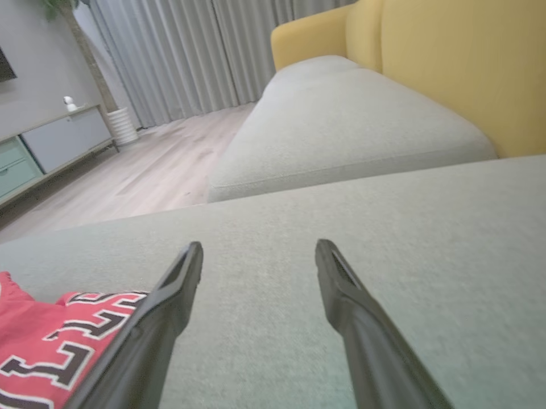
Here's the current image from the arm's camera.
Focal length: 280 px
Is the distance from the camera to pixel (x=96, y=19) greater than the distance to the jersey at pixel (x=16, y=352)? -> Yes
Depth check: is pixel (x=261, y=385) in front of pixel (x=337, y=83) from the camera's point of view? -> Yes
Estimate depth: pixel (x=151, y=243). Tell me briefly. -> 327 millimeters from the camera.
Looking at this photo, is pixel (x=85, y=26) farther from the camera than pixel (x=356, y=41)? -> Yes
